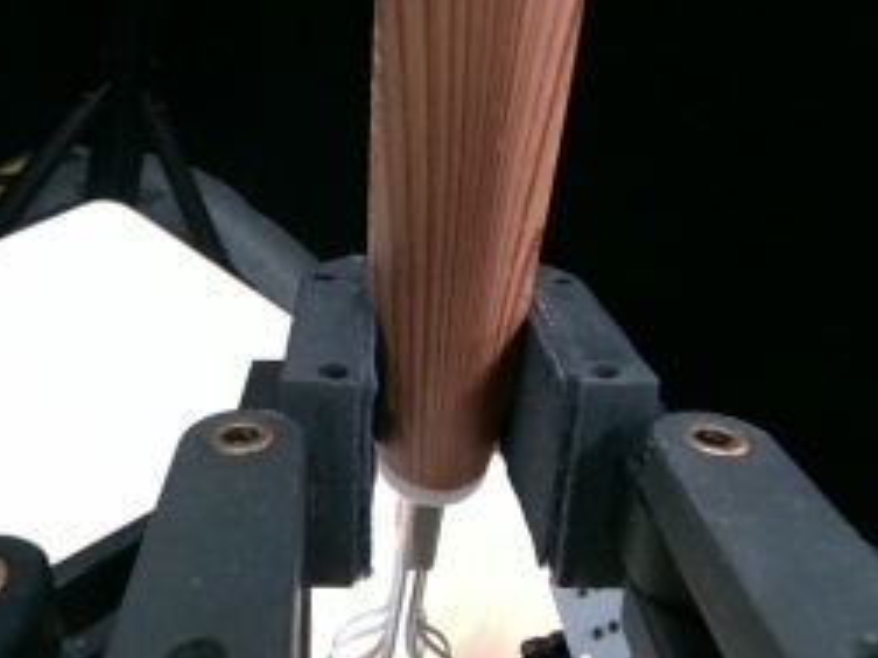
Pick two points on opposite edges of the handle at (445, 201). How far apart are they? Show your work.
True size ≈ 2.0 cm
Endpoints: (371, 199), (546, 206)
Size in the image = √((546 − 371)² + (206 − 199)²) = 175 px
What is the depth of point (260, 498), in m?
0.066
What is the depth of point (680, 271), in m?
1.123
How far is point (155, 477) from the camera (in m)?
0.462
